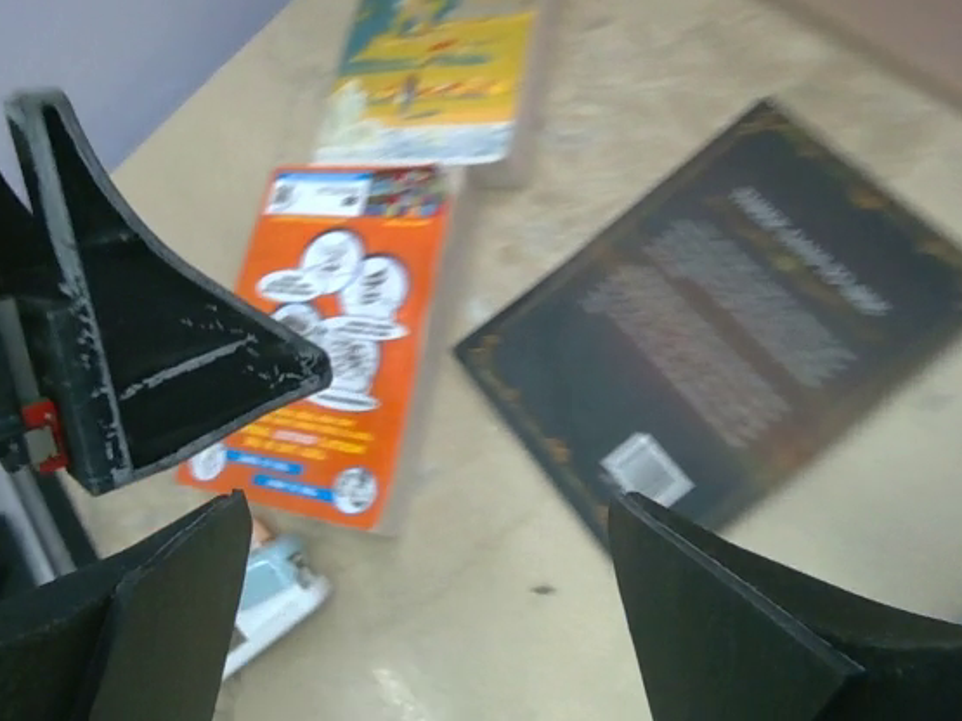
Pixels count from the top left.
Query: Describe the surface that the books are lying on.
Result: A beige, mottled, stone-like surface
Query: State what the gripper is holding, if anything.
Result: The gripper does not appear to be holding anything.
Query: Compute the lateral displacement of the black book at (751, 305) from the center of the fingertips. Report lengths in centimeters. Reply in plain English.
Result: It's 15.0 cm to the right.
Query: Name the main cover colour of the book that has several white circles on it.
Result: The book with the white circles has an orange cover.
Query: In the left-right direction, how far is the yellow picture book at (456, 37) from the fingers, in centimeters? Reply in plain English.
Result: About 1.6 cm to the right, I think.
